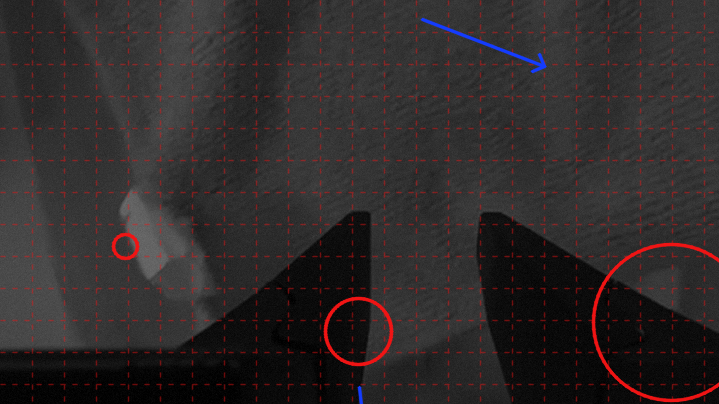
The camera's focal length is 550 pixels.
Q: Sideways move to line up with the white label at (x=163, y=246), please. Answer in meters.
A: Roughly 0.066 m to the left.
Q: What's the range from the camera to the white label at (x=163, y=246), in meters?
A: It's about 0.139 m away.
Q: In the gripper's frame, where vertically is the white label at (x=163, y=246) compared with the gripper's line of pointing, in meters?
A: Looks like 0.017 m down.
